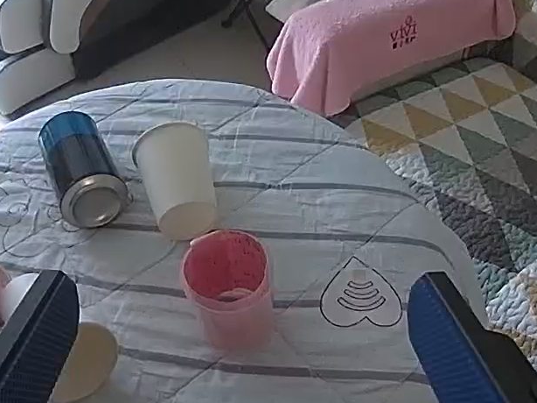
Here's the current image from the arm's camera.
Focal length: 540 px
Prompt: Measure the straight-line distance from the pink translucent cup @ [223, 266] to the blue canister @ [87, 183].
Response: 151 mm

Prompt: Set the gripper width for the blue canister @ [87, 183]: how wide is it?
Response: 62 mm

Prompt: Which would the camera see as farther away: the white paper cup @ [174, 152] or the pink translucent cup @ [223, 266]?
Response: the white paper cup

